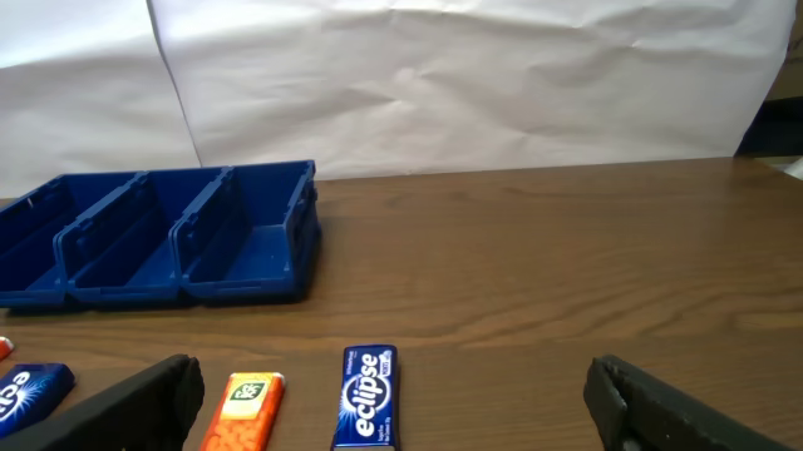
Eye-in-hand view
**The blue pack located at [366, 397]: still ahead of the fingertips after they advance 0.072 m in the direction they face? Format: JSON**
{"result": true}

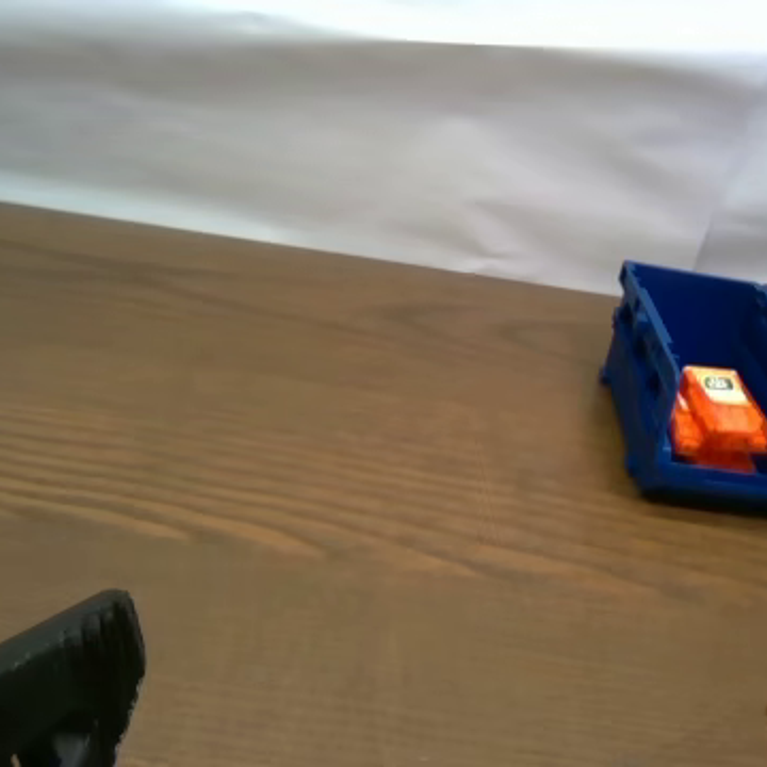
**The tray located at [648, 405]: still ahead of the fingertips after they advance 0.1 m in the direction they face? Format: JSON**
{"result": true}

